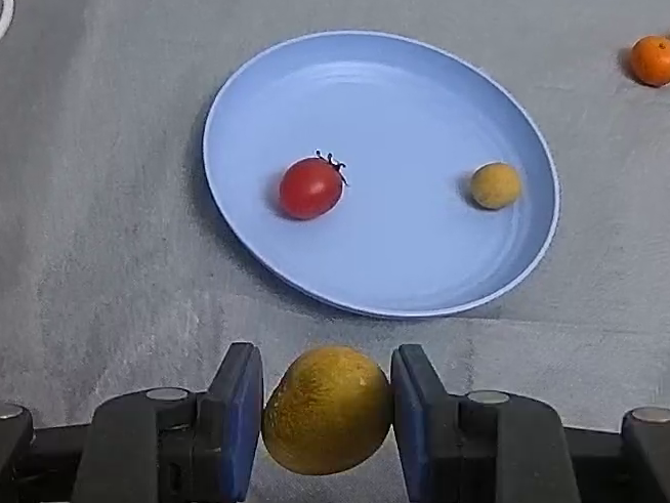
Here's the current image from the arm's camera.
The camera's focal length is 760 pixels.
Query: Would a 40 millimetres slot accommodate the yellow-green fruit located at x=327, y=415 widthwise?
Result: yes
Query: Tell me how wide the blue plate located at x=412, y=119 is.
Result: 195 millimetres
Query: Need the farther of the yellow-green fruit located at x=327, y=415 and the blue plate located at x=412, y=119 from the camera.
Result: the blue plate
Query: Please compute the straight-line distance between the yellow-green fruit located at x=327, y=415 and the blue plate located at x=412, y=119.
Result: 330 millimetres
